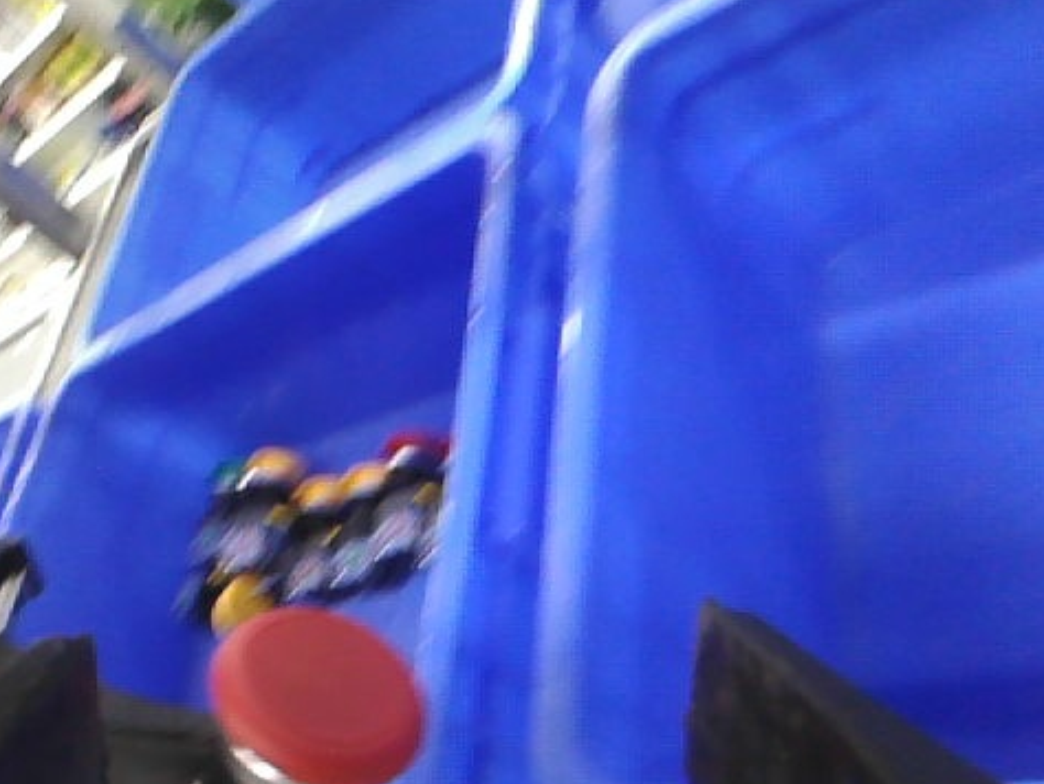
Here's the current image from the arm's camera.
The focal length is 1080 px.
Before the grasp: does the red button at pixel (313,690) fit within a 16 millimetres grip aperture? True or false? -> False.
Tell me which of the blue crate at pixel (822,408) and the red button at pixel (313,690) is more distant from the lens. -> The blue crate.
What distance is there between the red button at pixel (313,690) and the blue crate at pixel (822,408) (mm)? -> 365 millimetres.
